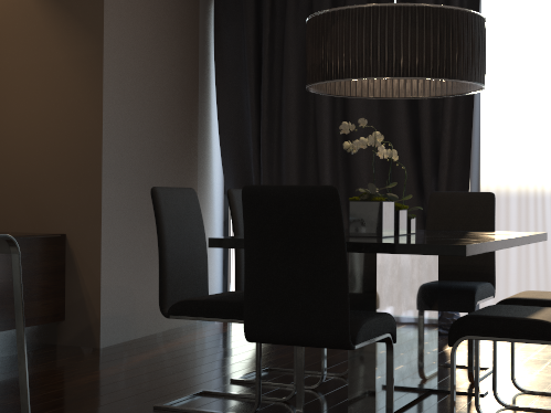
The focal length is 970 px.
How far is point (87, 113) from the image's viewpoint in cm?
596

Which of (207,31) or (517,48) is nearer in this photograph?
(517,48)

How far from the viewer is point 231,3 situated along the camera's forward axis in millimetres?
7384

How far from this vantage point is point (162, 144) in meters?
6.64

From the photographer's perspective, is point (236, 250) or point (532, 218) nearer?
point (236, 250)

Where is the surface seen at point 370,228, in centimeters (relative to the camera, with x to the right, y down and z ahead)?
(39, 9, 401)

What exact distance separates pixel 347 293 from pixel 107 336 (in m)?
3.01

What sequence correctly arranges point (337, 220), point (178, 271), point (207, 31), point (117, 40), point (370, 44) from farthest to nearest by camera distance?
point (207, 31)
point (117, 40)
point (178, 271)
point (370, 44)
point (337, 220)

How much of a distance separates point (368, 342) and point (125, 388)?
5.40 feet

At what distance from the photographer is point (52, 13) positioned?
19.9 ft

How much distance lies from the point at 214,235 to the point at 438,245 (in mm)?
4149

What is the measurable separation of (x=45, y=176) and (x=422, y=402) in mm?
2904

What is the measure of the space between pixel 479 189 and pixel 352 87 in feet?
9.18

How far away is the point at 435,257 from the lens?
4680 millimetres

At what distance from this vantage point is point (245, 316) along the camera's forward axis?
349 cm

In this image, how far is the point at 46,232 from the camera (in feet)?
20.0

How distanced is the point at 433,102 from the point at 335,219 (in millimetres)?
3749

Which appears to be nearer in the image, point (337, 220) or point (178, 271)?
point (337, 220)

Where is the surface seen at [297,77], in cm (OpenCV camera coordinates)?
(16, -94, 711)

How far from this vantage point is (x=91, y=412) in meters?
4.17

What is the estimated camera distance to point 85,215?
5.97m

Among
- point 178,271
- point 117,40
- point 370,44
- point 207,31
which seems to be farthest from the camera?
point 207,31

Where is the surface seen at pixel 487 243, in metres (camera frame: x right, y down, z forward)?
(0.81, 0.14, 3.69)
